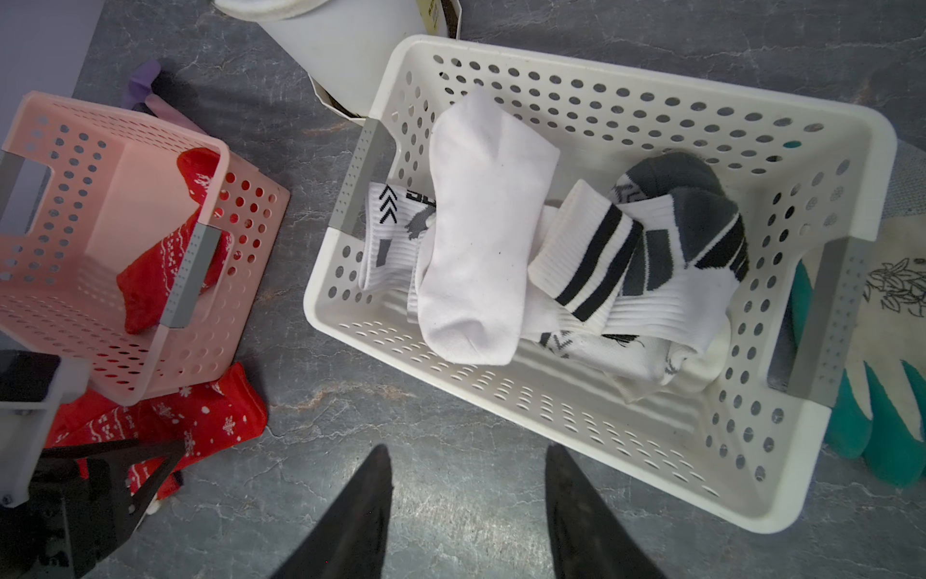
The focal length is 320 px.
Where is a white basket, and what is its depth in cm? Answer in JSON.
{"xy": [798, 155], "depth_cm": 20.0}
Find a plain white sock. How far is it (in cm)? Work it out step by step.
Position in the image: (493, 161)
Edge pixels: (448, 360), (502, 110)
Size in the image = sqrt((502 - 448)**2 + (360 - 110)**2) = 256 px
Actual size ~ 16.2 cm
Depth = focal length * actual size / size in the image = 320 * 16.2 / 256 = 20.2 cm
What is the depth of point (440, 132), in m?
0.211
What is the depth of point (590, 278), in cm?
19.8
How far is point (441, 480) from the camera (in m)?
0.268
